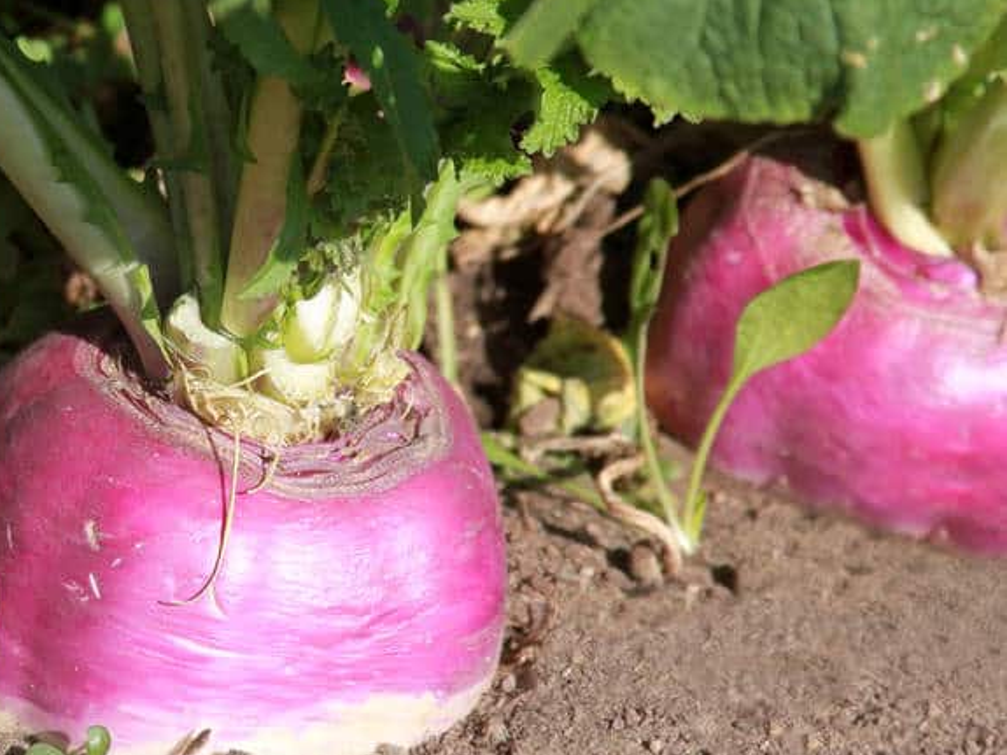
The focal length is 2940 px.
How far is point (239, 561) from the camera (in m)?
0.485
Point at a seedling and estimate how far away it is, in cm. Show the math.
Location: (753, 349)
Edge pixels: (659, 535), (781, 279)
Apparent span = √((781 − 659)² + (535 − 279)²) = 284 px
True span ≈ 5.3 cm
Depth = focal length × true span ÷ apparent span = 2940 × 5.3 ÷ 284 = 54.9 cm
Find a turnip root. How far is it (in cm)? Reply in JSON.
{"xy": [214, 566], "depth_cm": 48.4}
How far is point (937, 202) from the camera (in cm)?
57.6
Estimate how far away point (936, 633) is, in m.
0.550
